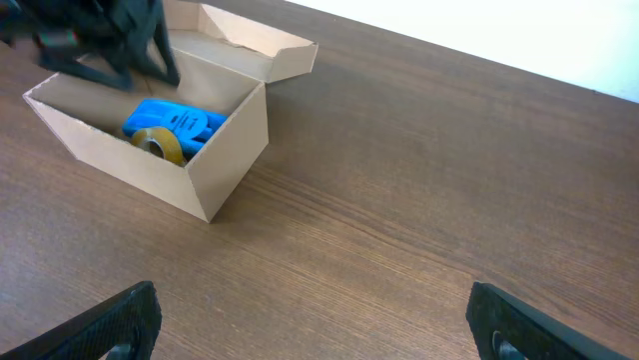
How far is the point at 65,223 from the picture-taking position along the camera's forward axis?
1.146ft

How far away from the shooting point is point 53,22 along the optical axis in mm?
227

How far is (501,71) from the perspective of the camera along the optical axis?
0.56 meters

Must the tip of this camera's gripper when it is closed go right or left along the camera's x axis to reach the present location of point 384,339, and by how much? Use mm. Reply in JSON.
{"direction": "right", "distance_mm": 65}

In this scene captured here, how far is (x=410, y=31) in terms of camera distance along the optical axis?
603mm

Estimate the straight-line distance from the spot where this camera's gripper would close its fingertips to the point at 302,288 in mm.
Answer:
247

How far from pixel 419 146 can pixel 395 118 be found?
0.06 meters

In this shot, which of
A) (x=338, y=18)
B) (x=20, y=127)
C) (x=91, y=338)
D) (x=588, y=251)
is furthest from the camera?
(x=338, y=18)

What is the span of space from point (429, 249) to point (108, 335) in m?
0.34

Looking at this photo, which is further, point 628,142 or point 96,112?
point 628,142

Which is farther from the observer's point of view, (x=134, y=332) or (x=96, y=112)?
(x=96, y=112)

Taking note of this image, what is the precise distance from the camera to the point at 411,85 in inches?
20.62

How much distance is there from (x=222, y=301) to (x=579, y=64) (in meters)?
0.66

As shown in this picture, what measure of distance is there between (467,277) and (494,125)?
255 millimetres

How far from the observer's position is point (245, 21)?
0.46 meters

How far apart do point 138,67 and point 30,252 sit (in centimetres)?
23.2

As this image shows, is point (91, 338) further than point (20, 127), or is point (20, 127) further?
point (20, 127)

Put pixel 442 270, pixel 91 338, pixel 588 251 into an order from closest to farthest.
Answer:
pixel 91 338, pixel 442 270, pixel 588 251

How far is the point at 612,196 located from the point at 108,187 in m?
0.64

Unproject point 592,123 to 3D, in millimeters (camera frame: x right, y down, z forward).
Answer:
(435, -87, 505)

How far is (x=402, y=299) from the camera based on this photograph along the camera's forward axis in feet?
1.08

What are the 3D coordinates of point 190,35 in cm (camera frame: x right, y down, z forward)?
(-18.5, -20.9, 47.0)

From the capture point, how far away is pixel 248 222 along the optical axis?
0.37 metres

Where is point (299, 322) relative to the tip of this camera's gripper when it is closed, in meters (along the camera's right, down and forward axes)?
(-0.017, 0.103, 0.216)

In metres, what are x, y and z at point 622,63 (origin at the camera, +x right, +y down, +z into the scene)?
(0.492, -0.185, 0.517)

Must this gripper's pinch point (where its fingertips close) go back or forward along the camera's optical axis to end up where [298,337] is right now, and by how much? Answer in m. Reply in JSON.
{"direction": "forward", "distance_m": 0.208}

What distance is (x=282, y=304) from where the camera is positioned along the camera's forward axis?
319 millimetres
